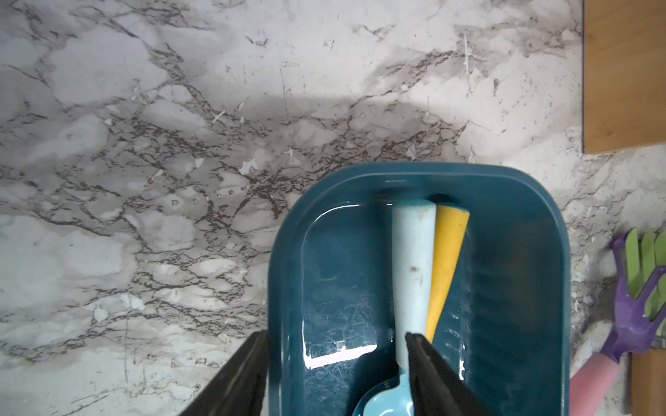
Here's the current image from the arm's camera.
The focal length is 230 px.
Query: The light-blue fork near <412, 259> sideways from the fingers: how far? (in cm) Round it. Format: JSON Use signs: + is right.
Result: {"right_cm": 5}
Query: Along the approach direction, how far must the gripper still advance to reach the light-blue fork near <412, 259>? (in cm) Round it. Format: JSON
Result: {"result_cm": 6}
